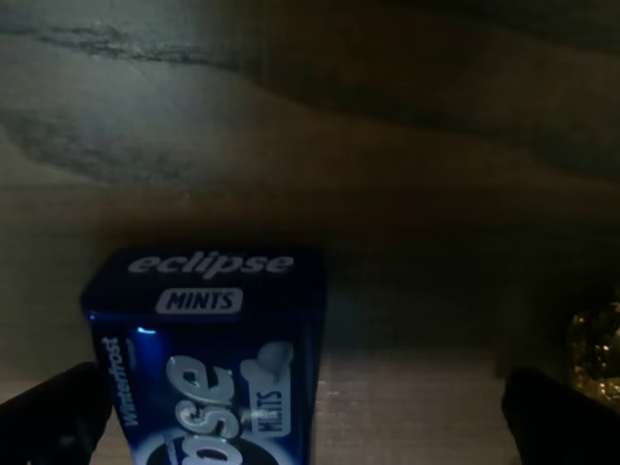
Viewed through the wrist-mounted camera, the dark blue rectangular mint box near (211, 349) is displaced vertically from the gripper's boresight by 2.6cm up.
The off-center distance of the dark blue rectangular mint box from the gripper centerline is 1.6cm left.
